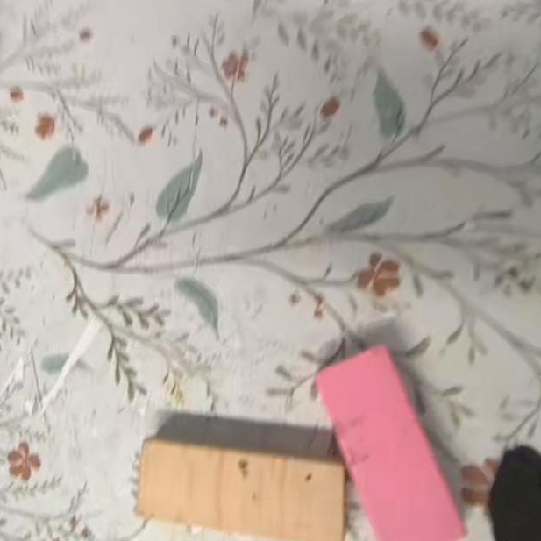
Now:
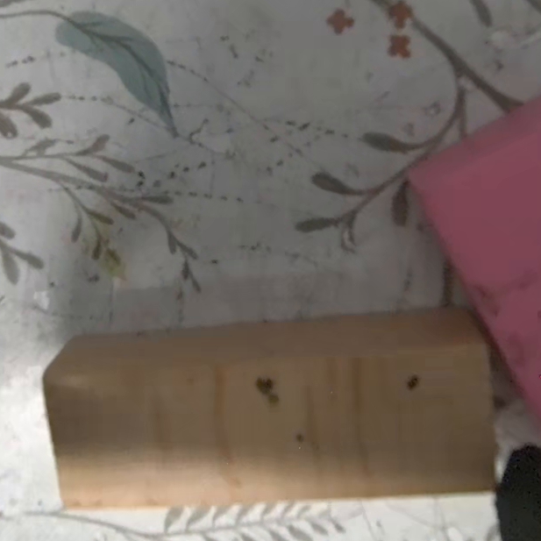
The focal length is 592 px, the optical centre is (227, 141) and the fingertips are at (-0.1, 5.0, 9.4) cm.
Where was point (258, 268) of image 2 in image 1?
[246, 411]
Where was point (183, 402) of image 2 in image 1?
[203, 466]
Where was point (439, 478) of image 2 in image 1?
[317, 533]
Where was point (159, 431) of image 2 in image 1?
[189, 480]
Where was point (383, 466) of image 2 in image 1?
[290, 521]
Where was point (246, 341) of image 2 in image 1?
[235, 443]
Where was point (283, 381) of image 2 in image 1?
[251, 464]
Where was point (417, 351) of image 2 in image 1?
[308, 453]
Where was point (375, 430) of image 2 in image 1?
[289, 500]
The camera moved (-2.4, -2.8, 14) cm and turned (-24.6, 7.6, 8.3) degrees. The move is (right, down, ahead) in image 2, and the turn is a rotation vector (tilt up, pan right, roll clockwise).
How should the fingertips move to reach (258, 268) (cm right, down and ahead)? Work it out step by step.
Match in image 1: (246, 411)
Lens distortion: small, but non-square pixels can throw off triangulation
Depth by eye ≈ 11.0 cm
Right of the camera ≈ 0.6 cm
Down from the camera ≈ 2.2 cm
From the fingertips = (right, down, depth) - fingertips = (0.6, 2.2, 11.0) - (-0.1, 5.0, 9.4) = (0.7, -2.8, 1.6) cm
Would closing now pinch that exact spot? no
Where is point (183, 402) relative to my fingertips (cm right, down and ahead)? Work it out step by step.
Match in image 1: (203, 466)
Lens distortion: small, but non-square pixels can throw off triangulation
Depth by eye ≈ 10.0 cm
Right of the camera ≈ -0.7 cm
Down from the camera ≈ 4.1 cm
From the fingertips = (right, down, depth) - fingertips = (-0.7, 4.1, 10.0) - (-0.1, 5.0, 9.4) = (-0.6, -0.9, 0.6) cm
Would closing now pinch that exact spot? maybe
